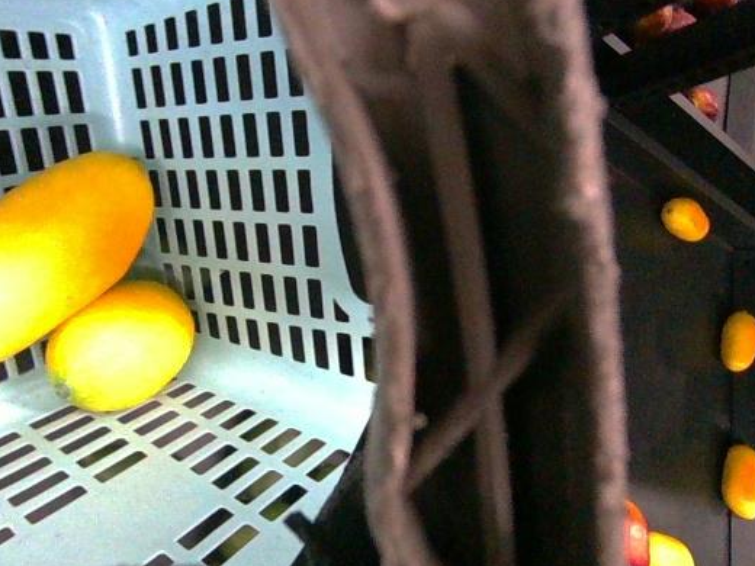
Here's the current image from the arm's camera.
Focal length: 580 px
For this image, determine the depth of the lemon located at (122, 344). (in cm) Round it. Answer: That's 28 centimetres.
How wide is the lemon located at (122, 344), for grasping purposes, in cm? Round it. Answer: I'd estimate 7 centimetres.
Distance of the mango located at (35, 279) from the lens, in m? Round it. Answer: About 0.24 metres.
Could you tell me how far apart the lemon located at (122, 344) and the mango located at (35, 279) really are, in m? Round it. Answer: roughly 0.05 metres
